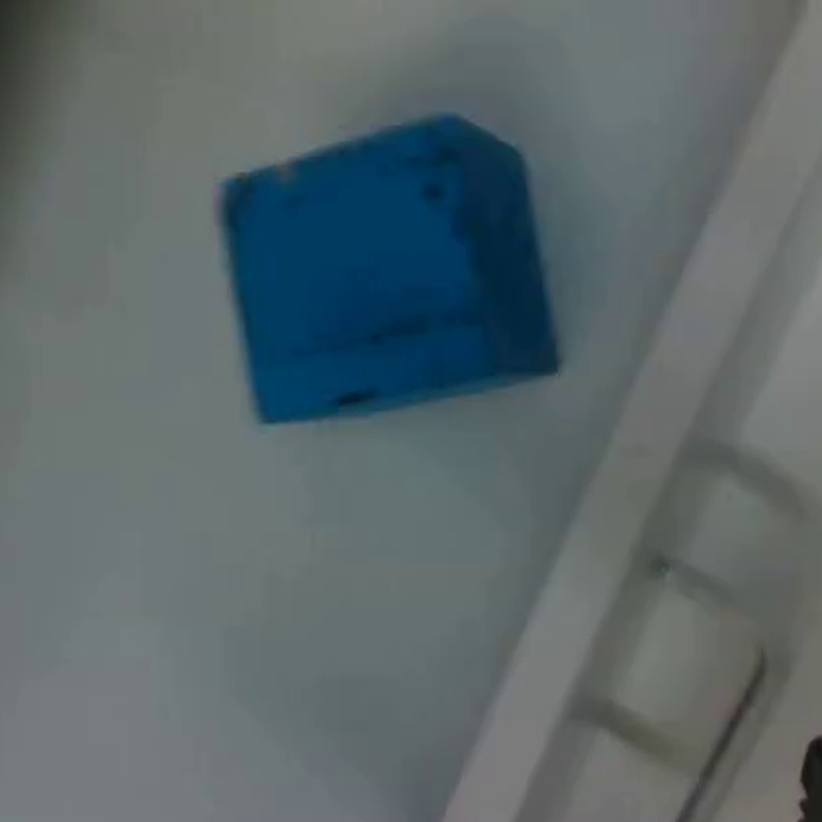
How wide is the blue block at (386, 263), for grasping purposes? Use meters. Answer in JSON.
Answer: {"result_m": 0.065}
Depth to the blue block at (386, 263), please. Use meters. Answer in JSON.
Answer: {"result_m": 0.225}
